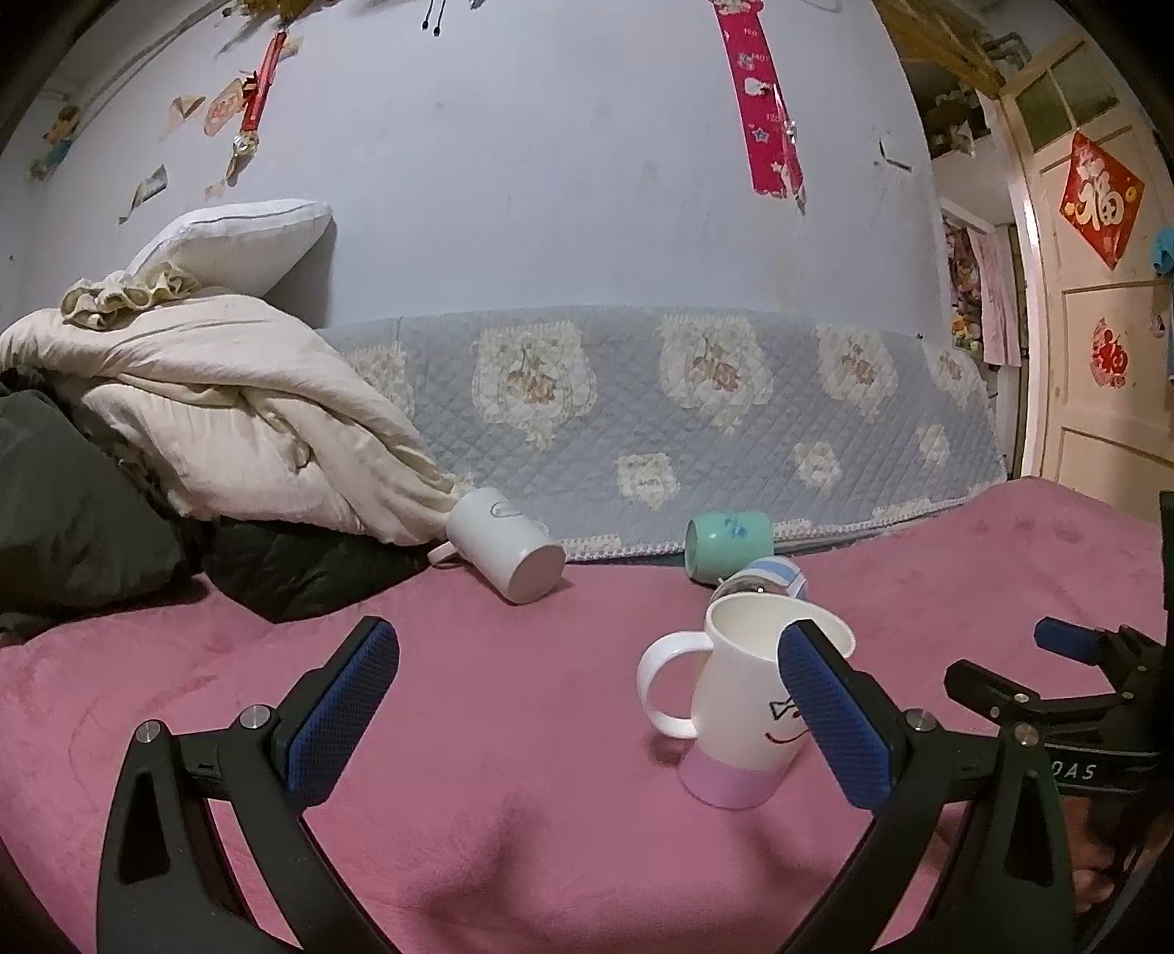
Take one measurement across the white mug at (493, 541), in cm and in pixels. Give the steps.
Actual span ≈ 13.5 cm
Opposite edges: (447, 518), (561, 576)
Apparent span = sqrt((561 - 447)^2 + (576 - 518)^2) = 128 px
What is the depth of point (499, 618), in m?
0.406
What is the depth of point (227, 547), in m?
0.338
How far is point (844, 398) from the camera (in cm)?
69.3
